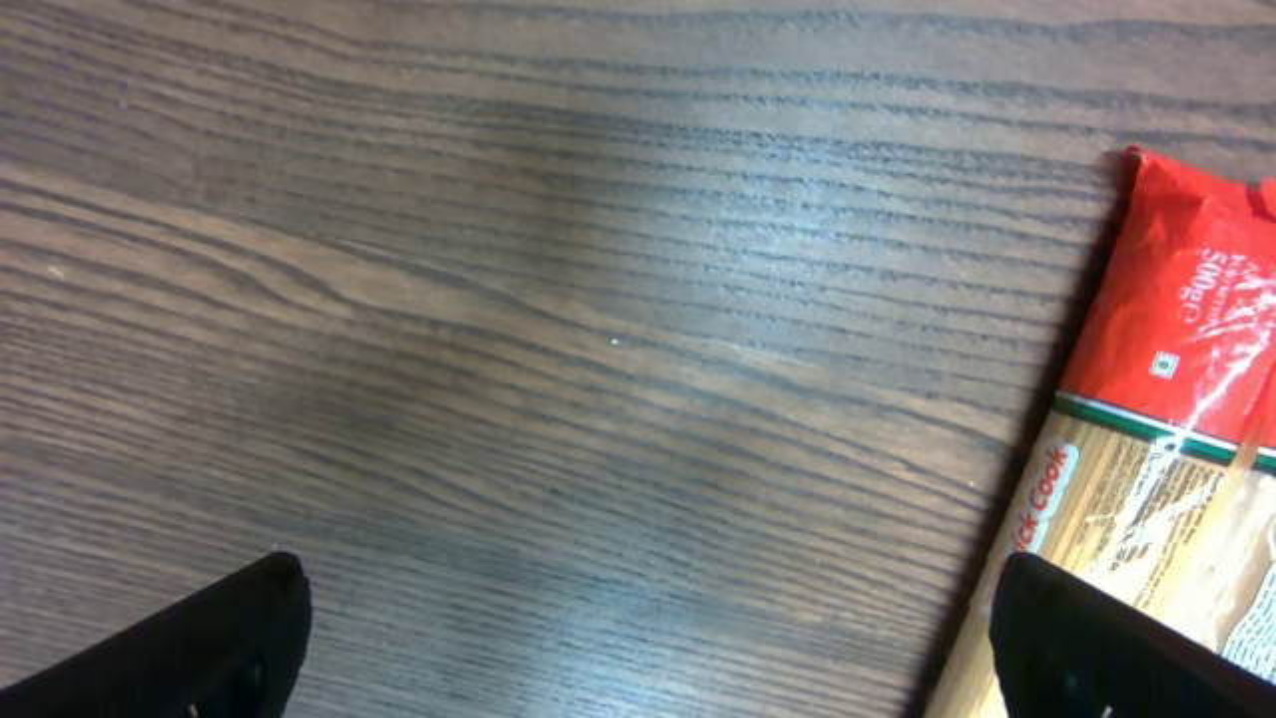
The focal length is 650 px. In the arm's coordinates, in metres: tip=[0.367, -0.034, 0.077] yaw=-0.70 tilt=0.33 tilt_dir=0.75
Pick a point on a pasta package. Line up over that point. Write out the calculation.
Pasta package: pixel (1145, 497)
Where the gripper would land: (625, 442)
Gap right in the image ≈ 0.135 m
Gap up in the image ≈ -0.008 m
Image right, in the arm's axes = (cos(yaw), sin(yaw)) = (cos(-0.70), sin(-0.70)) = (0.765, -0.644)
Image up, in the arm's axes = (-sin(yaw), cos(yaw)) = (0.644, 0.765)
Move = gap right × image right + gap up × image up = 0.135 × (0.765, -0.644) + (-0.008) × (0.644, 0.765) = (0.098, -0.093) m
Target = tip + move = (0.367, -0.034) + (0.098, -0.093) = (0.465, -0.127) m
Length of the move = √(0.098² + (-0.093)²) = 0.135 m
Lined up before moving (within 0.02 m)? 0.135 ≥ 0.02, so no
